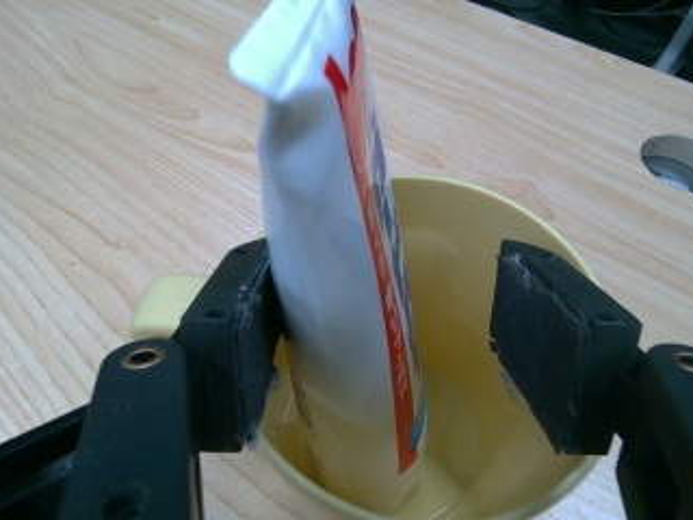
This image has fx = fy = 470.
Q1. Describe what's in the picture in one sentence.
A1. Two black gripper fingers sit over a pale yellow cup on a light wood-look surface, with a white and orange-red tube-like package standing in the cup.

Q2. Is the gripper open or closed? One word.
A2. Open

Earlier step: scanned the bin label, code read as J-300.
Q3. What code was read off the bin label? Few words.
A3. J-300

Q4. Where along the depth axis is the white tube at (325, 250), counting from the camera, in centimeters? Leave out the unit.
A4. 7.3

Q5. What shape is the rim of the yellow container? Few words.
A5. Round, roughly circular

Q6. The spot at (665, 284) closer than 29 cm to the lens?
A6. Yes.

